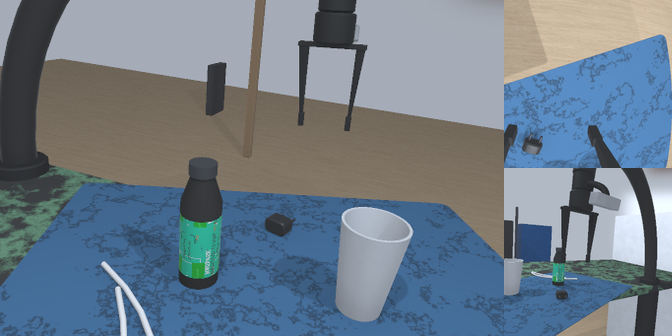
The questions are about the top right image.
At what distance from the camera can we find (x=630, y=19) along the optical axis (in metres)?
1.02

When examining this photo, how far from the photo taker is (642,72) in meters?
0.29

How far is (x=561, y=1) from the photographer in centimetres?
87.1

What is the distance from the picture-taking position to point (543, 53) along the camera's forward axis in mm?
930

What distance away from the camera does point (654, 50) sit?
0.949 ft

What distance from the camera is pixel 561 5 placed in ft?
2.88

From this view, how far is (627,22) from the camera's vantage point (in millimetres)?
1017
